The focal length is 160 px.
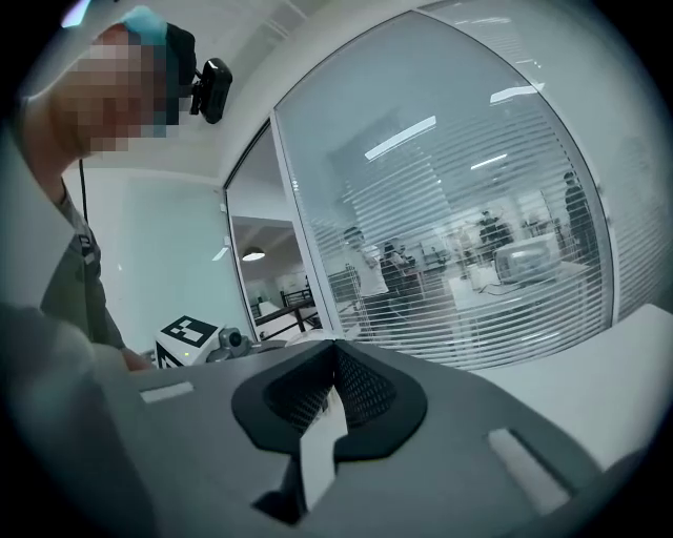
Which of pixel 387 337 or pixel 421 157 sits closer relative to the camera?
pixel 421 157

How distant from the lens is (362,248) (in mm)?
548

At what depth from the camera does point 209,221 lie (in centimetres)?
108.2

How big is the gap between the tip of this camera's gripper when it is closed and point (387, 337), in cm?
50.1

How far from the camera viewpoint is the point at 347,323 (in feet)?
2.010

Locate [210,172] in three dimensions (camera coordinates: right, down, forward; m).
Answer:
(-1.223, -0.869, 1.132)

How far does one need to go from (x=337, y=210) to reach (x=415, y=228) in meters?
0.292

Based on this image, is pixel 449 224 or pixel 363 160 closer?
pixel 449 224

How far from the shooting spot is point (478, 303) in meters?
0.358

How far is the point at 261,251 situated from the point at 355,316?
3.063 meters

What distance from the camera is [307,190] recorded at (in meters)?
0.645

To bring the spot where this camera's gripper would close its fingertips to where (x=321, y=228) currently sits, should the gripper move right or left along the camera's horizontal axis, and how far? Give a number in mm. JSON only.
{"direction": "left", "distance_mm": 68}

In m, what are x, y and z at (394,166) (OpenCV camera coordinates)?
(0.175, -0.311, 0.443)

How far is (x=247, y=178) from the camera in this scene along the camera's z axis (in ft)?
4.221

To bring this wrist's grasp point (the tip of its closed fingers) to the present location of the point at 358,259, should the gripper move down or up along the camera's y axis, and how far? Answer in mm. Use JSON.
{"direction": "up", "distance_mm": 72}

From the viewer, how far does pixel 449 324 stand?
0.409 meters

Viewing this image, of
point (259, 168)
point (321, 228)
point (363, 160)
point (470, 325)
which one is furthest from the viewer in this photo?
point (259, 168)

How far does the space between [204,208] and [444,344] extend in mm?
1761

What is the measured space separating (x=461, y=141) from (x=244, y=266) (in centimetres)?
379.1

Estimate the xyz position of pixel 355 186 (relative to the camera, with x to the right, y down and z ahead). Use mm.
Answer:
(58, -276, 527)

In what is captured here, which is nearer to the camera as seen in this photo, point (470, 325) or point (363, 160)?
point (470, 325)

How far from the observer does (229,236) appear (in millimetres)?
1204

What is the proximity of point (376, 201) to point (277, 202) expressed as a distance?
5.789 feet

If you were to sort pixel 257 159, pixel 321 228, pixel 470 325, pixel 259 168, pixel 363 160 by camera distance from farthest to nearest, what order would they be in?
pixel 259 168
pixel 257 159
pixel 321 228
pixel 363 160
pixel 470 325

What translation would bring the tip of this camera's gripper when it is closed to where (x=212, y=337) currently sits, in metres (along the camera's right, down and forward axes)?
(-0.133, 0.028, 0.031)

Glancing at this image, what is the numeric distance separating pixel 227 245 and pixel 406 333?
1.414 m

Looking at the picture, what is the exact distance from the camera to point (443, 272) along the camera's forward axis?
41.3 centimetres
